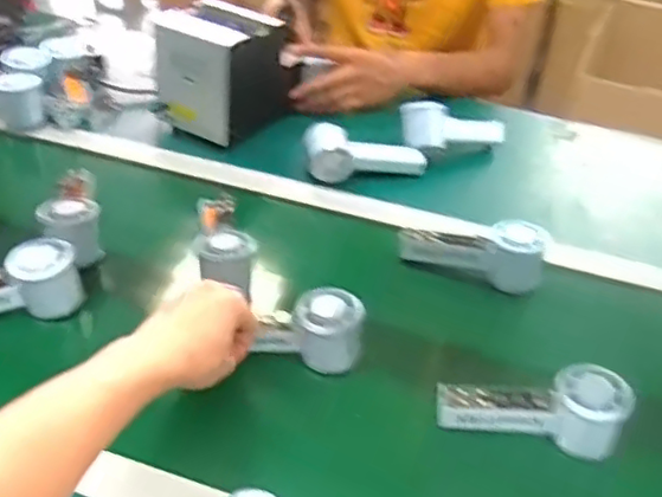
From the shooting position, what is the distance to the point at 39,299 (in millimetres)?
669

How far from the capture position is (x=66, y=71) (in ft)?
3.447

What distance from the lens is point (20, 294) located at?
65.8cm

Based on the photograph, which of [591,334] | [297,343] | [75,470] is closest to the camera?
[75,470]

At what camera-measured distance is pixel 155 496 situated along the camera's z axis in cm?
52.6

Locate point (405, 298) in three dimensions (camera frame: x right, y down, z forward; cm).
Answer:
(10.8, 7.3, 104.6)

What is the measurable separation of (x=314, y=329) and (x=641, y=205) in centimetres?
56.0

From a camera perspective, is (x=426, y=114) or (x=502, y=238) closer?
(x=502, y=238)

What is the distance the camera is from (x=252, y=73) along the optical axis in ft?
3.122

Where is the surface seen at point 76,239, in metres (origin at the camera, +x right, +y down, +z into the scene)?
(-0.259, -0.009, 0.721)

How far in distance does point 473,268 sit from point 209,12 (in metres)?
0.513

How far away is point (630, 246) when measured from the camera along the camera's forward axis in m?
0.910

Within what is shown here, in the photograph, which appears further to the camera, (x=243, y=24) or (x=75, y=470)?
(x=243, y=24)

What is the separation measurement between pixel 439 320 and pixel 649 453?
0.317 meters

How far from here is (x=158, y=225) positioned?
2.873 ft

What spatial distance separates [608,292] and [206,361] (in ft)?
1.765

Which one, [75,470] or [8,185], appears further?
[8,185]

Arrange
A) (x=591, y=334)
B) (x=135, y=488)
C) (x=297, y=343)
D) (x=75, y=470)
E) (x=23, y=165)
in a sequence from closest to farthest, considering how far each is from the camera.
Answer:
1. (x=75, y=470)
2. (x=135, y=488)
3. (x=297, y=343)
4. (x=591, y=334)
5. (x=23, y=165)

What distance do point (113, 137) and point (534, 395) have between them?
675 millimetres

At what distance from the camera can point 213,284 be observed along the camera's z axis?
23.42 inches

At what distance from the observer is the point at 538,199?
3.174 feet

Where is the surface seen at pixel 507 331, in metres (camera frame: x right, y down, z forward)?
(0.231, 0.109, 0.943)

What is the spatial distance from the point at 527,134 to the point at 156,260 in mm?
575
